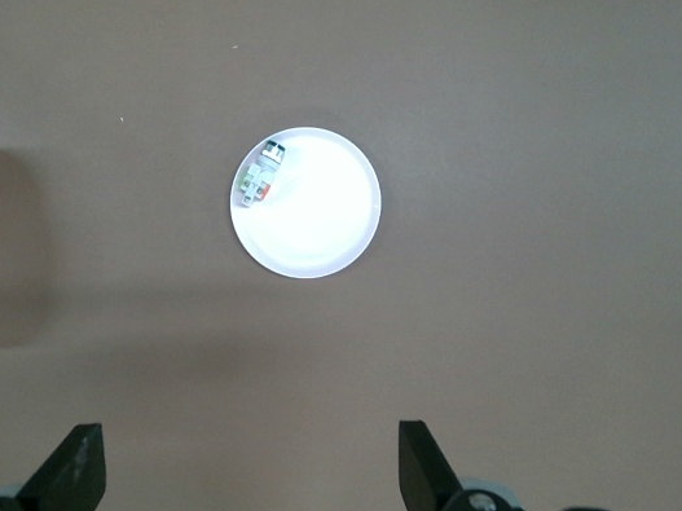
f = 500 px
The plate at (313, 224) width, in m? 0.183 m
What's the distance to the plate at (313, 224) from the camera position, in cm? 63.1 cm
